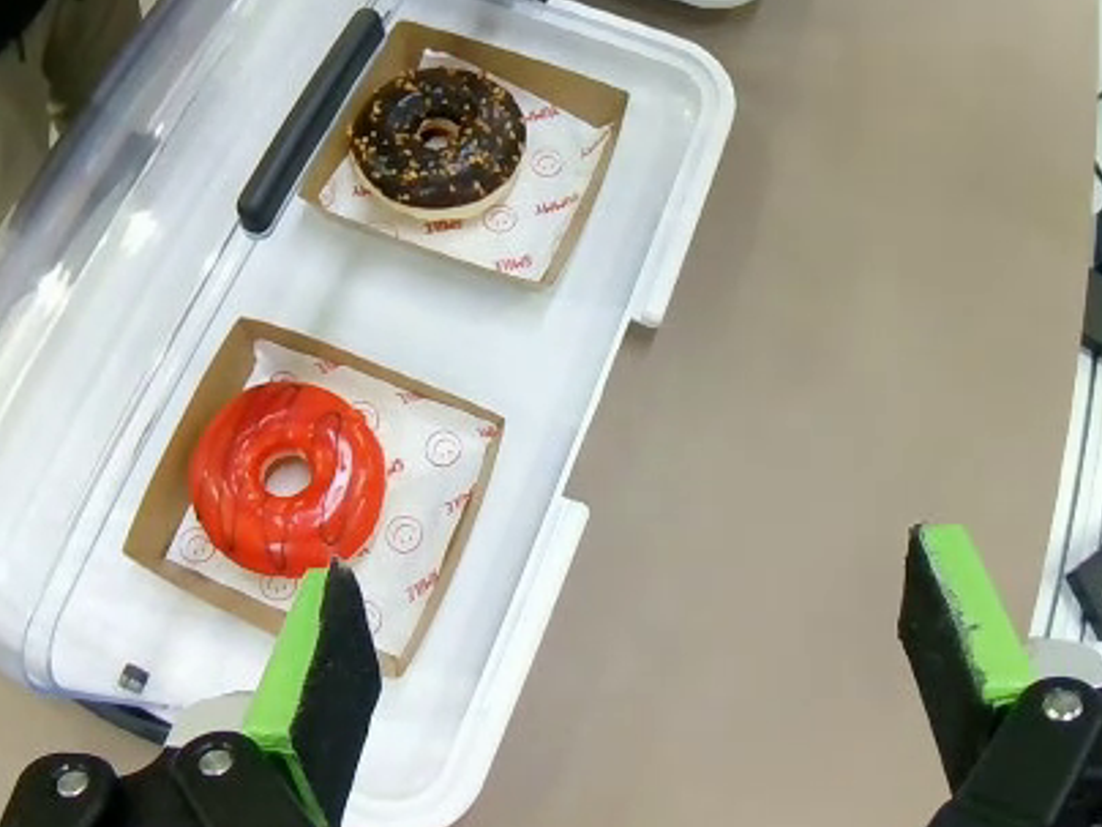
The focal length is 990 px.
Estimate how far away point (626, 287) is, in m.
0.529
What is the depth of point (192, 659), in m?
0.400
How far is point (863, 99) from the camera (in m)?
0.657
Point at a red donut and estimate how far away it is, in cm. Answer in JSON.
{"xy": [271, 533], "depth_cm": 41.9}
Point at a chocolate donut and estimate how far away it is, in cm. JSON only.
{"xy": [435, 140], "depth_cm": 51.8}
